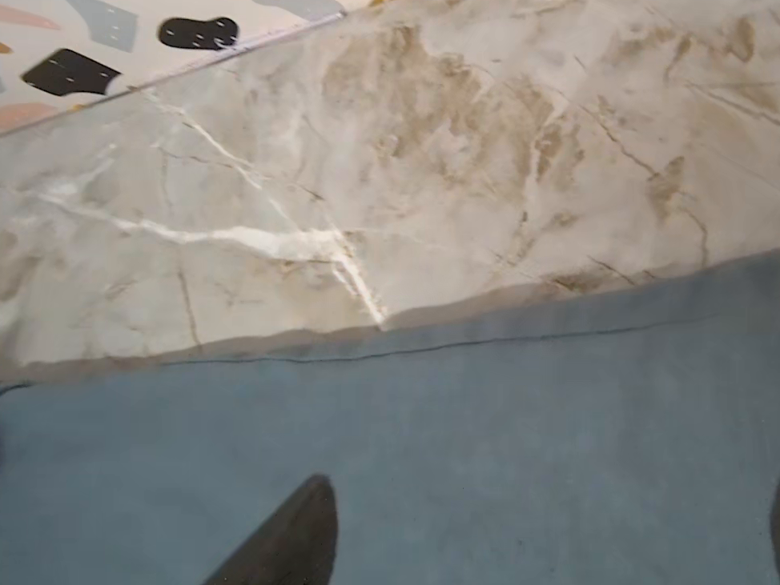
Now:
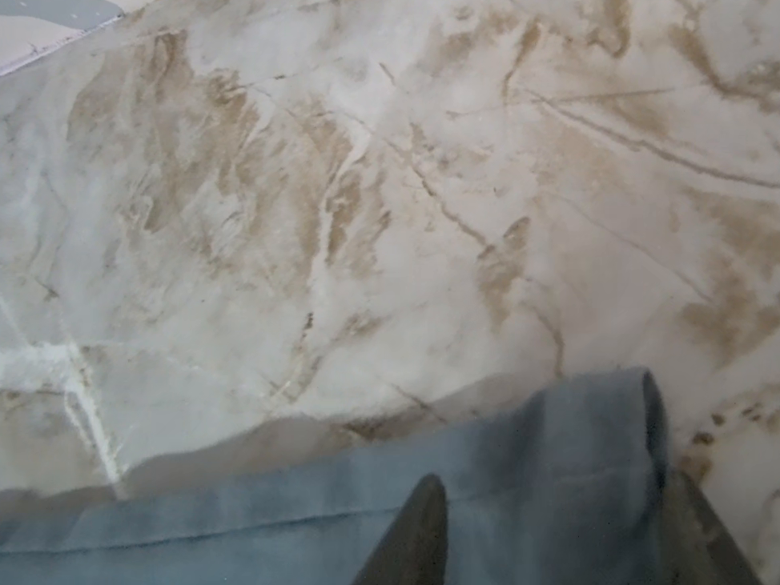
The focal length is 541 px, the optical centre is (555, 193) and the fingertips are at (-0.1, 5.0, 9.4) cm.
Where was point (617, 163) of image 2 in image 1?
[744, 126]
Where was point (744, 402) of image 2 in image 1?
out of view
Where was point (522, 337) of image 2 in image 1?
[679, 227]
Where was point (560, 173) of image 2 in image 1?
[705, 130]
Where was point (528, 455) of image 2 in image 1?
[702, 297]
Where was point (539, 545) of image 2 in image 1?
[713, 346]
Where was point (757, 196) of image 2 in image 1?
out of view
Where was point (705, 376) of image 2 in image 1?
out of view
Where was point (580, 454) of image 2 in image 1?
[741, 296]
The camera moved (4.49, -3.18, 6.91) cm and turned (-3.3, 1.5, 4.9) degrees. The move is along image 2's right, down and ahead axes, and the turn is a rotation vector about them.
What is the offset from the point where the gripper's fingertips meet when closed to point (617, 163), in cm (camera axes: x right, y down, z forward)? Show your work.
In image 1: (744, 126)
Lens distortion: small
Corrected for the turn = (744, 126) rotated by (3.3, -1.5, -4.9) degrees = (722, 79)
Parallax in x = 722 − 617 = 105 px
Pixels from centre = 722 − 555 = 167 px
Depth = (focal length × move right − pixels from centre × move ahead) ÷ parallax = (541 × 4.49 − 167 × 6.91) ÷ 105 = (2429.09 − 1153.97) ÷ 105 = 1275.12 ÷ 105 = 12.1 cm
Right of the camera = (x − centre x) × depth ÷ focal length = (617 − 555) × 12.1 ÷ 541 = 1.4 cm
Down from the camera = (y − centre y) × depth ÷ focal length = (163 − 193) × 12.1 ÷ 541 = -0.7 cm
From the fingertips = (right, down, depth) − fingertips = (1.4, -0.7, 12.1) − (-0.1, 5.0, 9.4) = (1.5, -5.7, 2.7) cm
Would the fingertips close on that exact spot? no
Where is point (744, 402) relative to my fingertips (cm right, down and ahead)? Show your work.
In image 1: out of view, so can't triangulate
Depth ≈ 9.9 cm
Right of the camera ≈ 3.5 cm
Down from the camera ≈ 3.6 cm
From the fingertips = (right, down, depth) − fingertips = (3.5, 3.6, 9.9) − (-0.1, 5.0, 9.4) = (3.6, -1.4, 0.5) cm
Would the fingertips close on that exact spot? maybe
